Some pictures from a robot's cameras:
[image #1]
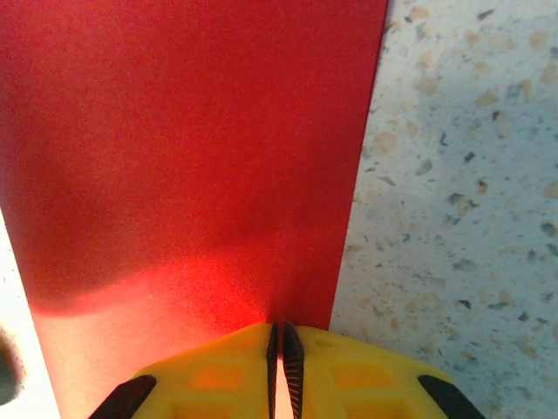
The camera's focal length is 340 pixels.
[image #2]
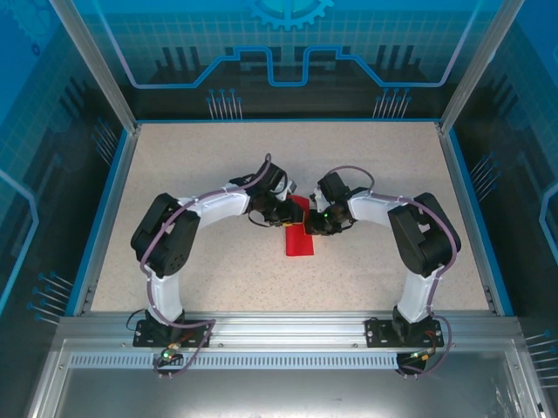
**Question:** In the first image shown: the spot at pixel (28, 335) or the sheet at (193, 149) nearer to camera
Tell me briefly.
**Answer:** The sheet at (193, 149), it seems.

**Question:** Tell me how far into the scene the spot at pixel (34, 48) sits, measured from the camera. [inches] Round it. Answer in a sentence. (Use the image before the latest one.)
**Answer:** That's 3 in.

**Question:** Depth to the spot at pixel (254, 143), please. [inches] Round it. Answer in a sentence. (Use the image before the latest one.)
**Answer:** Its depth is about 3 in.

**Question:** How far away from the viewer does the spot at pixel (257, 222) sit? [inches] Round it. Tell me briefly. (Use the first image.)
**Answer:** 3 in or so.

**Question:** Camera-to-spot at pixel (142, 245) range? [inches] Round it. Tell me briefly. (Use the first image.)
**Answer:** 4 in.

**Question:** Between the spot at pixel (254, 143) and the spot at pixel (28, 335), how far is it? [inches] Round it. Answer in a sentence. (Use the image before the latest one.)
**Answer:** That's roughly 7 in.

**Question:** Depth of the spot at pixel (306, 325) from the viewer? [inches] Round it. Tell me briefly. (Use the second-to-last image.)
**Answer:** Around 3 in.

